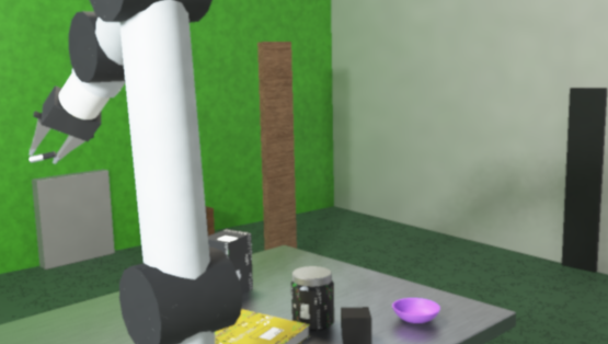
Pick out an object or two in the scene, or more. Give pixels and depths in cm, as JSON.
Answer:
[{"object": "jar", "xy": [312, 297], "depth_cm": 109.0}, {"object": "book", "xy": [261, 336], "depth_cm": 103.6}, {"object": "bowl", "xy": [415, 308], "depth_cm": 118.3}, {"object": "block", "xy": [356, 325], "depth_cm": 104.6}]

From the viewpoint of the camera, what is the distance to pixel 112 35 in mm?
805

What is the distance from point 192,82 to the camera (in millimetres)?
722

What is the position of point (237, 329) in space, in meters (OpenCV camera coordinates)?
(-0.114, 0.265, 1.066)

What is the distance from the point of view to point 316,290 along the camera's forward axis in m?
1.089

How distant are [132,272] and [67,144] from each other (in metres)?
0.407

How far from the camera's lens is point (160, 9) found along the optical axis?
683 mm

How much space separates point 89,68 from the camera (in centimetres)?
88.4

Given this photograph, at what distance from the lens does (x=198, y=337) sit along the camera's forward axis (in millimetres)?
736

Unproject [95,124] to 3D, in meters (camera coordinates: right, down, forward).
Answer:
(-0.335, -0.076, 0.998)

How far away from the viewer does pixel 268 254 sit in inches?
60.84

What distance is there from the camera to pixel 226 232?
4.256ft
